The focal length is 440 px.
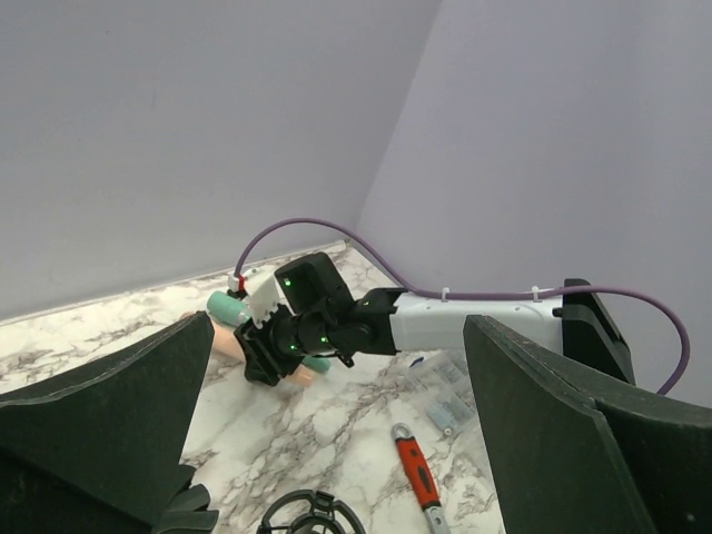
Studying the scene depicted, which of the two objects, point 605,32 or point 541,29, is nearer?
point 605,32

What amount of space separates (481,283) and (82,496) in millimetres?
894

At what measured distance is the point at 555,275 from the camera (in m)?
0.809

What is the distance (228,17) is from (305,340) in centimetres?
44.3

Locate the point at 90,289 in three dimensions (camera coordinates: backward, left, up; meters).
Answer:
(-0.693, 0.430, -0.028)

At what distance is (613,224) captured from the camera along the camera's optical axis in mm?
724

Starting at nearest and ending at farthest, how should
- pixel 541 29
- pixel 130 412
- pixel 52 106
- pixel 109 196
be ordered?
1. pixel 130 412
2. pixel 52 106
3. pixel 109 196
4. pixel 541 29

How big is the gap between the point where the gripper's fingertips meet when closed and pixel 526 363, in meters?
0.067

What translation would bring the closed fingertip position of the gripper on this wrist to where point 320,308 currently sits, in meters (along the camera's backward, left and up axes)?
(-0.368, 0.039, -0.024)

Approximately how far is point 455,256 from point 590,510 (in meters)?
0.893

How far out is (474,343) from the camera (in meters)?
0.137

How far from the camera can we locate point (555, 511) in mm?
84

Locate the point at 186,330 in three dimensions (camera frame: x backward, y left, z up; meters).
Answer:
(-0.129, 0.051, -0.017)

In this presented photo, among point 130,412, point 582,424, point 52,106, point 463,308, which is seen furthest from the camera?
point 52,106

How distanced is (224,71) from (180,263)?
0.344 metres

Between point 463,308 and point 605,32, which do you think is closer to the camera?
point 463,308

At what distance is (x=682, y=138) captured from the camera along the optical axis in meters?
0.638

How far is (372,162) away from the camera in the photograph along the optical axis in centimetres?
100.5

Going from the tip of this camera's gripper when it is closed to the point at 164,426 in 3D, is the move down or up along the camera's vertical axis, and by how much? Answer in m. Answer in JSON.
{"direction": "down", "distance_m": 0.022}

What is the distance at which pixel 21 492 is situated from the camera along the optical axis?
66mm

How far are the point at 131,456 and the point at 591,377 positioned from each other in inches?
4.01

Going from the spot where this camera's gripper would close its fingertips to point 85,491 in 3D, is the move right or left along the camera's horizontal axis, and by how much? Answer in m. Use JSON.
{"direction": "left", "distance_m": 0.045}

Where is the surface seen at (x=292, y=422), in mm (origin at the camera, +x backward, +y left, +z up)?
(-645, 99, -222)

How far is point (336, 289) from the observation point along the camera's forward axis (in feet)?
1.747

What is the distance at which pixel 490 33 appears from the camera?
79.2 cm

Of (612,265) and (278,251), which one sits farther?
(278,251)

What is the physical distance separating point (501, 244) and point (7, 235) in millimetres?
803
